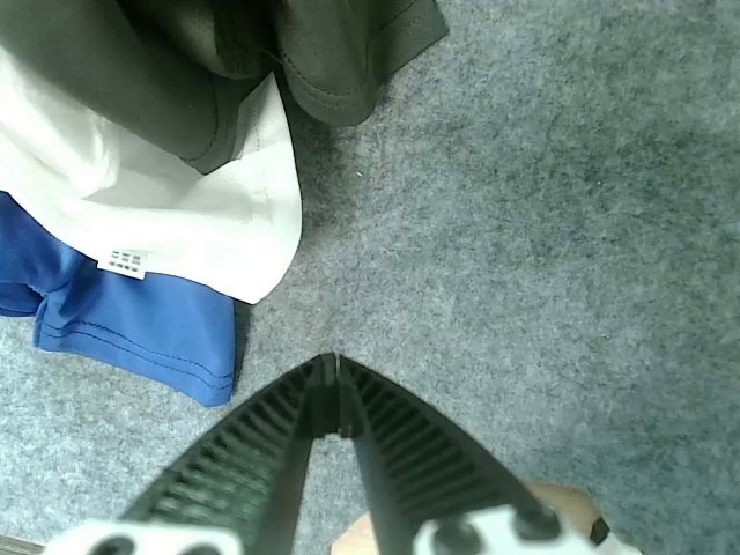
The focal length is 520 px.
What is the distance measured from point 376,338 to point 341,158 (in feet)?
0.272

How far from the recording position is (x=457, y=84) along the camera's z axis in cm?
22.2

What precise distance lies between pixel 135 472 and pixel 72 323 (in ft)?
0.275

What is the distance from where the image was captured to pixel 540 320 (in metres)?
0.230

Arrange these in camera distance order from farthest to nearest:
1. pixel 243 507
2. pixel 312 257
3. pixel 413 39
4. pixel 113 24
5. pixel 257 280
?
1. pixel 312 257
2. pixel 413 39
3. pixel 257 280
4. pixel 113 24
5. pixel 243 507

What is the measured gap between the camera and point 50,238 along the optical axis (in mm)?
216

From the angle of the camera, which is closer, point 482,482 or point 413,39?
point 482,482

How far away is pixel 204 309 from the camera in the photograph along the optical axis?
23.0cm

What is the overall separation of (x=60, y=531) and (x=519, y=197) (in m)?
0.293

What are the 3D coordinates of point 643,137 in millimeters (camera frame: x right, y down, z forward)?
(113, -58, 215)

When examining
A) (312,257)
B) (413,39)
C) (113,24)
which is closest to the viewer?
(113,24)

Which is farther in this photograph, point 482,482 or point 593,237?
point 593,237

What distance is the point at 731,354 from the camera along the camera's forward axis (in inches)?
8.78

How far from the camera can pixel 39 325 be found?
9.44 inches

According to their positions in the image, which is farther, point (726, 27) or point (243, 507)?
point (726, 27)

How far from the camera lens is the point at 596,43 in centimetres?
21.2

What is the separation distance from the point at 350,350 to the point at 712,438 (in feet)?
0.536

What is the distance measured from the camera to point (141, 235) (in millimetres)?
169

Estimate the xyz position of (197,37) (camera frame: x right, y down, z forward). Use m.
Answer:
(-0.049, -0.069, 0.150)

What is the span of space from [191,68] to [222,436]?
11.4 cm

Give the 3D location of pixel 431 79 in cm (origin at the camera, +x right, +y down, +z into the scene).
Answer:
(2.7, -8.5, 22.3)

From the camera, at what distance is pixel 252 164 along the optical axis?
0.645 ft

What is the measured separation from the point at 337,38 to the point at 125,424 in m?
0.213
